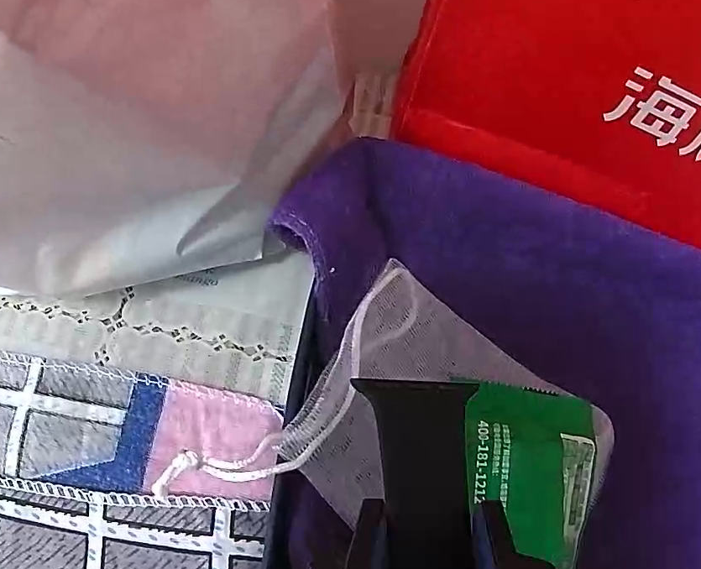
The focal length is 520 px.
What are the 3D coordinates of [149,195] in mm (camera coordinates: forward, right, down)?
(138, -57, -27)

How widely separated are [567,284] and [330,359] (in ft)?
0.352

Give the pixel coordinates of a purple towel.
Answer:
(649, 373)

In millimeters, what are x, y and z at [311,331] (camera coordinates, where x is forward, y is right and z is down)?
(151, -11, 13)

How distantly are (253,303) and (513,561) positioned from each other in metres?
0.130

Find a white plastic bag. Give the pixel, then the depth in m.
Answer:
(86, 80), 0.089 m

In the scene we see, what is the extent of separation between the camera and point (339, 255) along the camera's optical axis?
157mm

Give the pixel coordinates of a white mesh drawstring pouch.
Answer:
(372, 340)

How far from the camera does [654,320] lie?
0.203 m

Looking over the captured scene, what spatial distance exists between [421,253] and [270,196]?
59mm

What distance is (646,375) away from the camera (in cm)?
19.0

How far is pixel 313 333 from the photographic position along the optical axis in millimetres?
152

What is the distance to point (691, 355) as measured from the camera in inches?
7.84

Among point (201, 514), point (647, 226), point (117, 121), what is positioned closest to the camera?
point (117, 121)

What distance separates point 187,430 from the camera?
0.157 meters

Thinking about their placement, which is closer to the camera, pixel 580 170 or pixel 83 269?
pixel 83 269

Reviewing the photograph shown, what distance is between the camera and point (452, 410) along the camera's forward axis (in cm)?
11.8

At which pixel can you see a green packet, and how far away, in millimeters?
[531,466], 148 millimeters

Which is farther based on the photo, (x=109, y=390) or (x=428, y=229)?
(x=428, y=229)

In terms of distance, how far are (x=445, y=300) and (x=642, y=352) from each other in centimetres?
9.2

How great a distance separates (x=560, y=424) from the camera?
15.7 centimetres
